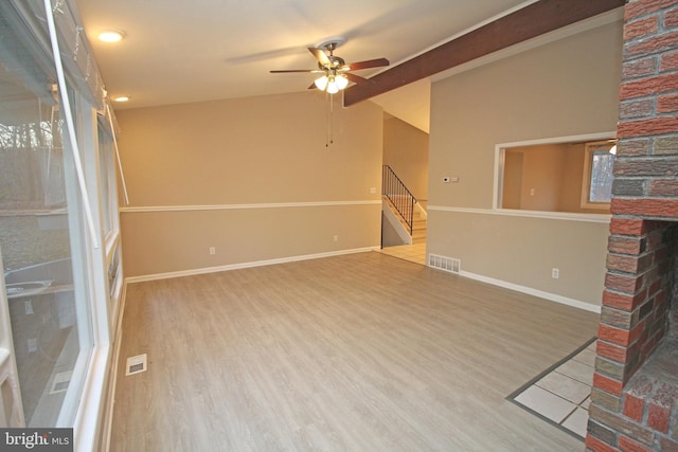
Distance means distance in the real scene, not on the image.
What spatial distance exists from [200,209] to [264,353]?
3.13 meters

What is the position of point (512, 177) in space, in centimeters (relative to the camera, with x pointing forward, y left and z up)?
(455, -245, 69)

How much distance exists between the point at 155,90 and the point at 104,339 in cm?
290

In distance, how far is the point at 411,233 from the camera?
7.57 meters

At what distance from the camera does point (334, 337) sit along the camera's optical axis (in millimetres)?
3006

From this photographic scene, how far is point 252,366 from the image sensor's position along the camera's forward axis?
253 centimetres

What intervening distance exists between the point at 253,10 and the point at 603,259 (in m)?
4.12

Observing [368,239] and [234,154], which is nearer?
[234,154]

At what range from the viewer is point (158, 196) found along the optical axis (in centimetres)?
477

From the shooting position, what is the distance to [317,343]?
2.89m

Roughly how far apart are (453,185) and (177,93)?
4.12 meters

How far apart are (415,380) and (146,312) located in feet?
9.89

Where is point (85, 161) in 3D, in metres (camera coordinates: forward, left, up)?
(2.20, 1.73, 0.44)

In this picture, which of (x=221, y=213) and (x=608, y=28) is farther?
(x=221, y=213)

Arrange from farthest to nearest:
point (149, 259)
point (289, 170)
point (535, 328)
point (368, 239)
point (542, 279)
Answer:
1. point (368, 239)
2. point (289, 170)
3. point (149, 259)
4. point (542, 279)
5. point (535, 328)

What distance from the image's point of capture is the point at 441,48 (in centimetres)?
413

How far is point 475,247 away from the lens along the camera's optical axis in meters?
4.78

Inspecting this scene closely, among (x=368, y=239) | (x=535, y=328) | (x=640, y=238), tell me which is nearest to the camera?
(x=640, y=238)

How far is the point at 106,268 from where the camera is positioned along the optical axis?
2.40 m

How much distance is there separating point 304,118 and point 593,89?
4136mm

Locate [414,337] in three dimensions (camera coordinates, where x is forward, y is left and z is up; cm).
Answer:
(300, -71, -104)

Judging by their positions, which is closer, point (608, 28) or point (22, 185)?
point (22, 185)

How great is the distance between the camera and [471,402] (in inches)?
82.7
